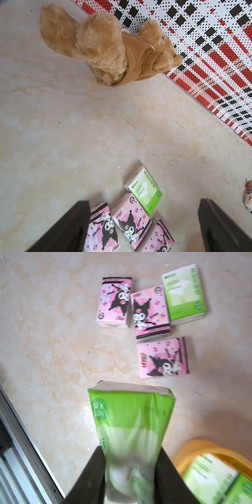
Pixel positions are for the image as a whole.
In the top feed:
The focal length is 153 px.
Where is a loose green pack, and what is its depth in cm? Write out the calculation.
Position in the image: (144, 190)
Endpoints: (133, 175), (157, 203)
Size in pixels = √((157 - 133)² + (203 - 175)²) = 37 px
True size ≈ 7.8 cm
Distance from the camera = focal length · true size / size in pixels = 153 · 7.8 / 37 = 32.3 cm
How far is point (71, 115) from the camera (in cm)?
30.3
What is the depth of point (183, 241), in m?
0.360
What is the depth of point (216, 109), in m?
0.668
